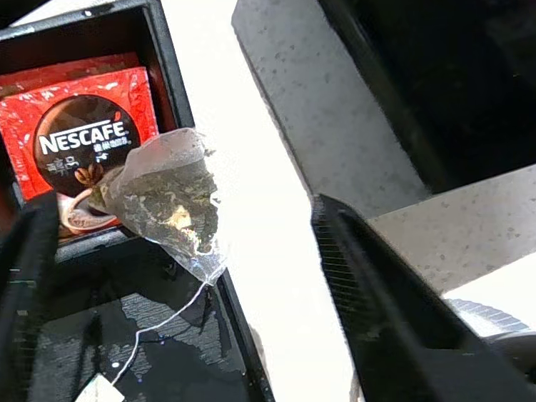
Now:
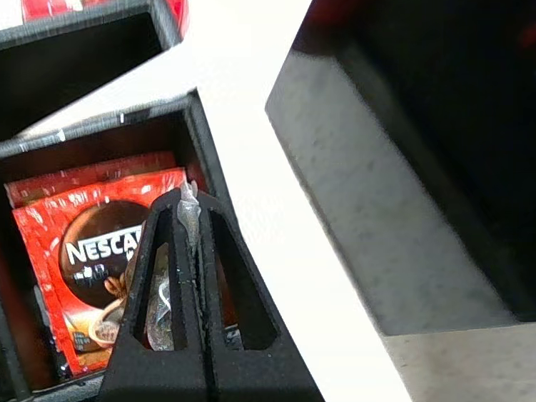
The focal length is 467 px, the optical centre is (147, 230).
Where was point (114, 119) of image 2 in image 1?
[79, 13]
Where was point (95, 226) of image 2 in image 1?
[66, 120]
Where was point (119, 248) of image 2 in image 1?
[87, 140]
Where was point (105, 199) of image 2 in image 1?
[74, 94]
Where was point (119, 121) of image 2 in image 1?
[84, 14]
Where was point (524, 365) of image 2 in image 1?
[450, 259]
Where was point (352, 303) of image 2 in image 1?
[303, 203]
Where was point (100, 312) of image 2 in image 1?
[72, 200]
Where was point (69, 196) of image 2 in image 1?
[41, 91]
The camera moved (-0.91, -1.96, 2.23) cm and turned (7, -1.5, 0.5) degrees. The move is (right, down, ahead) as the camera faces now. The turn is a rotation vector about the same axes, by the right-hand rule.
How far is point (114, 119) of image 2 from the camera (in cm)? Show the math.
Match in image 1: (79, 13)
Lens distortion: small
Corrected for the turn = (79, 13) rotated by (-7, 1.5, -0.5) degrees = (93, 80)
Shift in y = 80 - 119 = -39 px
Pixels from centre = 80 - 230 = -150 px
Depth = (focal length × move down - pixels from centre × move ahead) / shift = (467 × (-1.96) - (-150) × 2.23) / (-39) = (-915.32 - (-334.5)) / (-39) = -580.82 / (-39) = 14.9 cm
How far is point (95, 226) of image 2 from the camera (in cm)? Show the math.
Match in image 1: (66, 120)
Lens distortion: small
Corrected for the turn = (66, 120) rotated by (-7, 1.5, -0.5) degrees = (79, 180)
Shift in y = 180 - 226 = -46 px
Pixels from centre = 180 - 230 = -50 px
Depth = (focal length × move down - pixels from centre × move ahead) / shift = (467 × (-1.96) - (-50) × 2.23) / (-46) = (-915.32 - (-111.5)) / (-46) = -803.82 / (-46) = 17.5 cm
